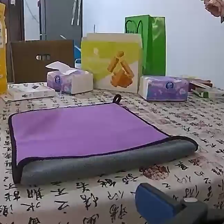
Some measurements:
Q1. Report the point-to-point distance between the surface at (42, 54) and the towel at pixel (90, 134). No need to be exact.
A1. About 1155 mm.

Q2. How far away from the viewer does the towel at pixel (90, 134) sit? No need to be exact.
A2. About 487 mm.

Q3. how far is the surface at (72, 34) from the surface at (101, 222) in real life
No need to be exact.
A3. About 3384 mm.

Q4. Give me the direct distance from the surface at (214, 137) to the surface at (178, 123). No need to be exact.
A4. About 104 mm.

Q5. Tell me the distance from the camera to the surface at (101, 222). No need to be exact.
A5. About 292 mm.

Q6. From the surface at (23, 18), how far is the surface at (29, 99)? No need to be exact.
A6. About 4573 mm.

Q7. What distance separates the surface at (72, 34) from the camera? No need to be exact.
A7. About 3412 mm.

Q8. How far off is the surface at (214, 137) from whoever took this picture? No need to be exact.
A8. About 509 mm.

